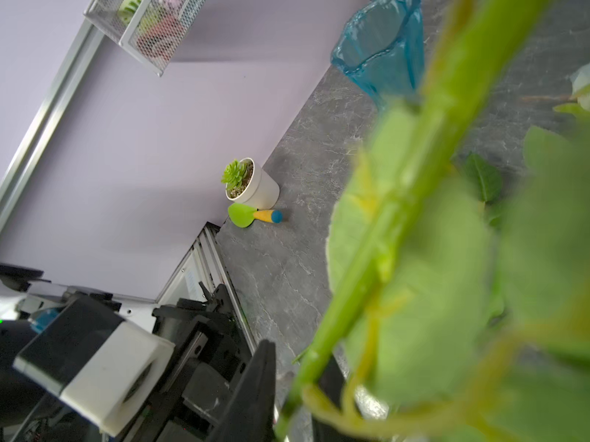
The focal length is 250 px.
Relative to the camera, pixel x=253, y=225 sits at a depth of 22.3 inches.
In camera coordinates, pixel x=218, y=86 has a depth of 21.5 inches.
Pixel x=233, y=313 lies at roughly 19.7 inches from the camera.
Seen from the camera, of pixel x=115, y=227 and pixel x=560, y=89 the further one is pixel x=115, y=227.
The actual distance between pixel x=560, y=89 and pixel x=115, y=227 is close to 31.9 inches.
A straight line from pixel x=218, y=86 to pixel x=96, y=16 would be 8.9 inches long.
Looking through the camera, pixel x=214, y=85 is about 21.3 inches away.
